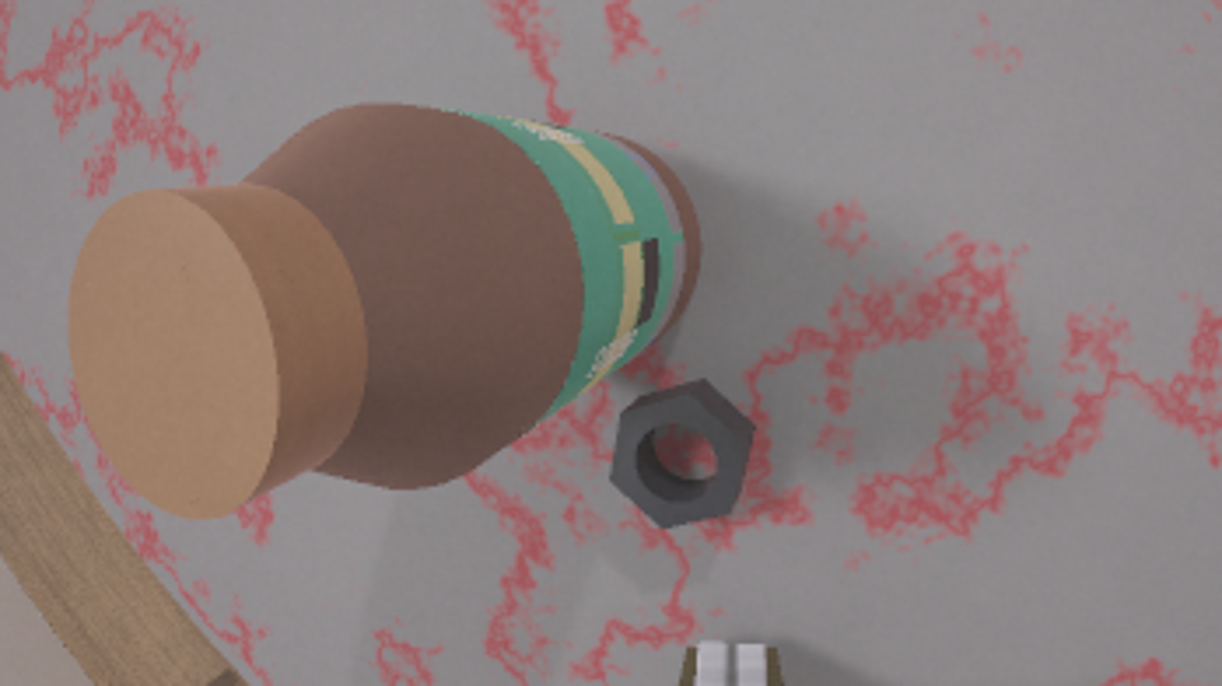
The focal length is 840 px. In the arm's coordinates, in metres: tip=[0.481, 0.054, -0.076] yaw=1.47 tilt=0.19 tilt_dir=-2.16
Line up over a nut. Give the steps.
Nut: pixel (670, 488)
Spot straight below the gripper: (737, 652)
Error right in the image ≈ -0.013 m
Error up in the image ≈ 0.043 m
Image right, in the arm's axes = (cos(yaw), sin(yaw)) = (cos(1.47), sin(1.47)) = (0.101, 0.995)
Image up, in the arm's axes = (-sin(yaw), cos(yaw)) = (-0.995, 0.101)
Move = error right · image right + error up · image up = -0.013 · (0.101, 0.995) + 0.043 · (-0.995, 0.101) = (-0.044, -0.009) m
Goal = tip + move = (0.481, 0.054) + (-0.044, -0.009) = (0.437, 0.045) m
Length of the move = √((-0.044)² + (-0.009)²) = 0.045 m
Lined up before the move (within 0.02 m)? 0.045 ≥ 0.02, so no
